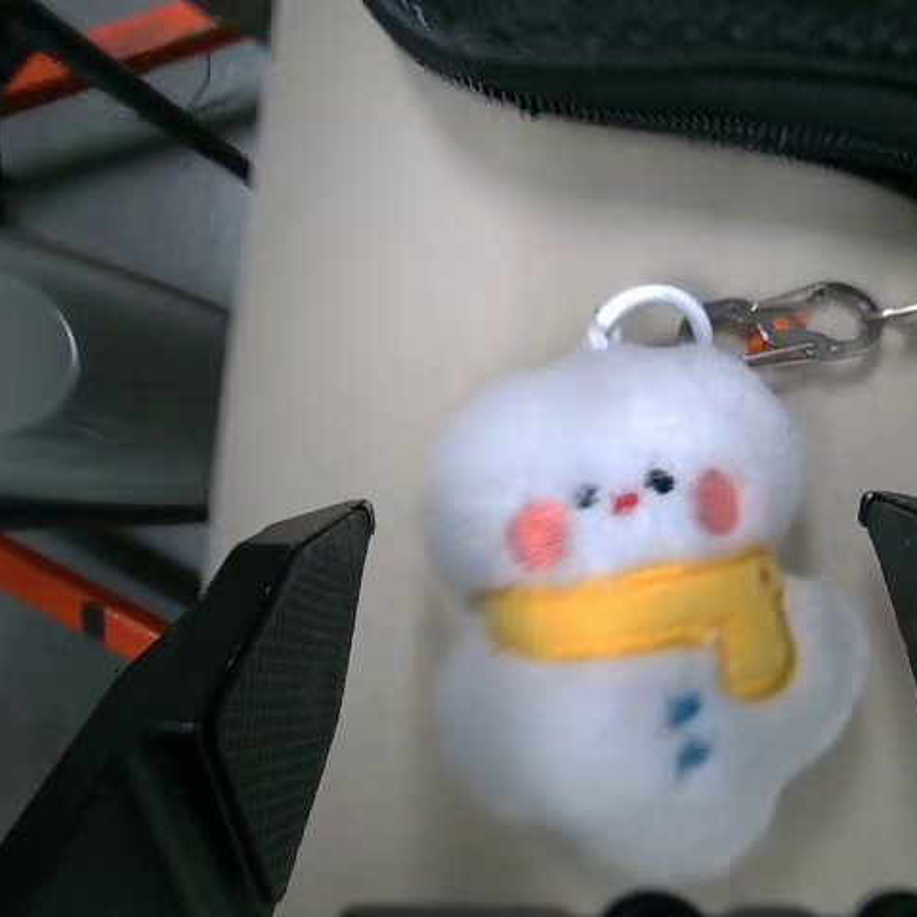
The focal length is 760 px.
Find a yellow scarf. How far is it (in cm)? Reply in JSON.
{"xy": [635, 575], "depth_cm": 10.3}
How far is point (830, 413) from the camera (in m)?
0.128
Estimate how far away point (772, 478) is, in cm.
10.8
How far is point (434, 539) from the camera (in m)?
0.117
